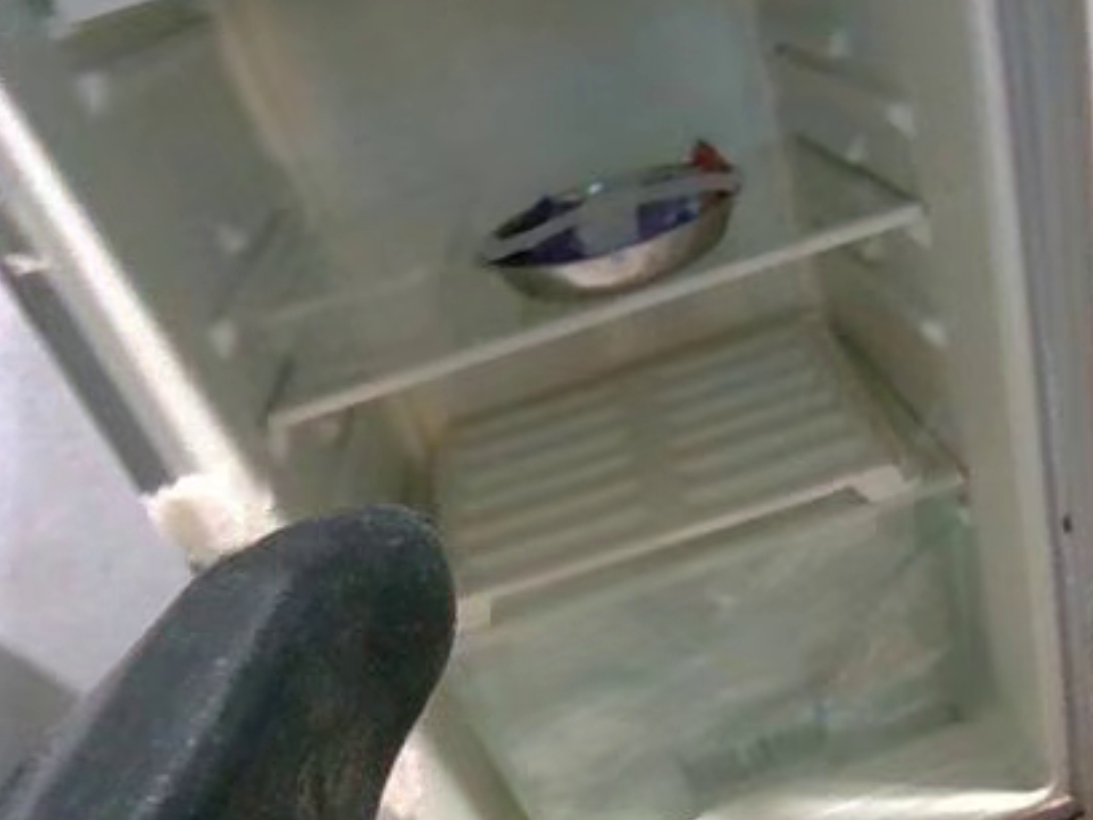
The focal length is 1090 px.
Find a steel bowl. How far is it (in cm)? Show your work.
Pixel: (612, 231)
Opposite edges: (500, 275), (739, 189)
Size in pixels = √((739 − 500)² + (275 − 189)²) = 254 px
Physical size ≈ 14.3 cm
Depth = focal length × physical size ÷ size in pixels = 1090 × 14.3 ÷ 254 = 61.4 cm
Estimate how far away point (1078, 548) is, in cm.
58.3
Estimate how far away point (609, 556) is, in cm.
68.0
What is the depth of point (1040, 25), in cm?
43.9
